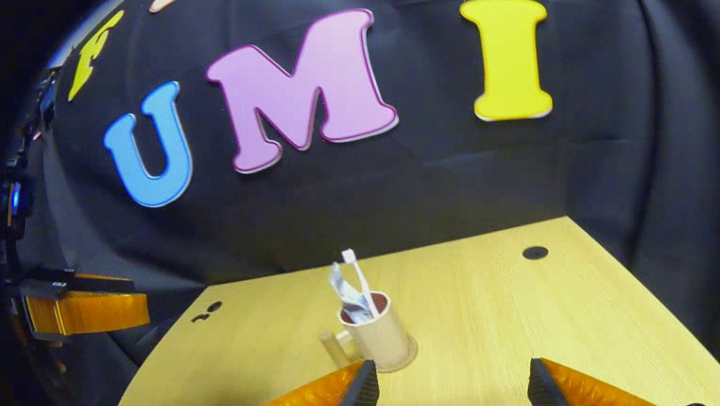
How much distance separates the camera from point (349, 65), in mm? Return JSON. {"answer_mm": 531}
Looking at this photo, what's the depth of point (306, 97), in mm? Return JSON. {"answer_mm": 566}
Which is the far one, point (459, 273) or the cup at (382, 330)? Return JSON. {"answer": "point (459, 273)"}
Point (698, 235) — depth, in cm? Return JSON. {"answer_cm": 32.2}
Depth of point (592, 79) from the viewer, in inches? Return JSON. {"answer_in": 17.4}
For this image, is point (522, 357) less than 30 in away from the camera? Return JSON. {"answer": true}
